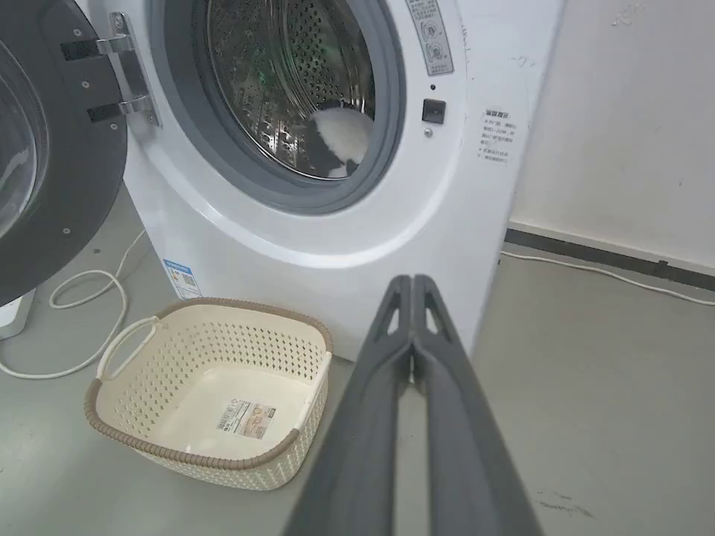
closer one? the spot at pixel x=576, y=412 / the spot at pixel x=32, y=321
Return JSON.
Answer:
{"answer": "spot at pixel x=576, y=412"}
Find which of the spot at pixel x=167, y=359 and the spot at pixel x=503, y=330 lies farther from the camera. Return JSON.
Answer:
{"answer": "spot at pixel x=503, y=330"}
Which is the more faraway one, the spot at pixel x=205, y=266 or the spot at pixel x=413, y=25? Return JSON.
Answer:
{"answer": "spot at pixel x=205, y=266"}
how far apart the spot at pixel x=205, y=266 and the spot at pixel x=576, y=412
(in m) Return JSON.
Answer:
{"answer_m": 0.715}
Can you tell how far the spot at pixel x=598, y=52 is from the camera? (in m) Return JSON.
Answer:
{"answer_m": 0.650}
